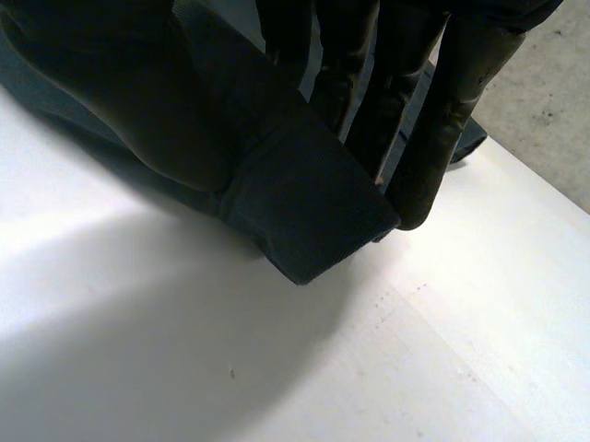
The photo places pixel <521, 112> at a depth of 59 centimeters.
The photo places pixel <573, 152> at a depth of 55 centimeters.
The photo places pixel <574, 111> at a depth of 54 centimeters.
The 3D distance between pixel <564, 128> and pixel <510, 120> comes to 8 centimeters.
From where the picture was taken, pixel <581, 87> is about 53 centimeters away.
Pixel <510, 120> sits 60 centimeters from the camera.
